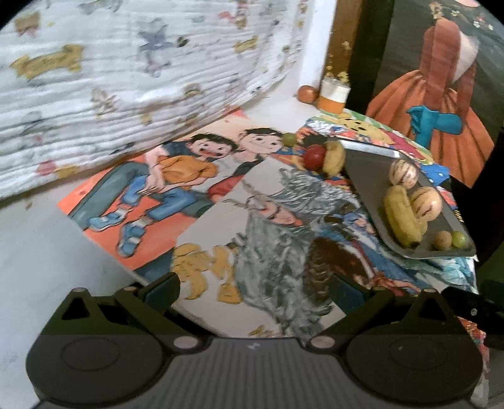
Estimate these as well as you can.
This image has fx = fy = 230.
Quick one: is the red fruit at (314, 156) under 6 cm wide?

yes

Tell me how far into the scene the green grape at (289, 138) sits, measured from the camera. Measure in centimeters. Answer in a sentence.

Along the camera's viewing axis, the green grape at (289, 138) is 37.7 cm out.

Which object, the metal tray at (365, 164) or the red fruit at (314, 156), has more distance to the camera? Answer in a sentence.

Comparing the metal tray at (365, 164) with the red fruit at (314, 156), the object at greater depth is the metal tray.

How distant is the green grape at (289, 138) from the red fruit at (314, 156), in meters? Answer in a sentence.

The distance separating the red fruit at (314, 156) and the green grape at (289, 138) is roughly 0.078 m.

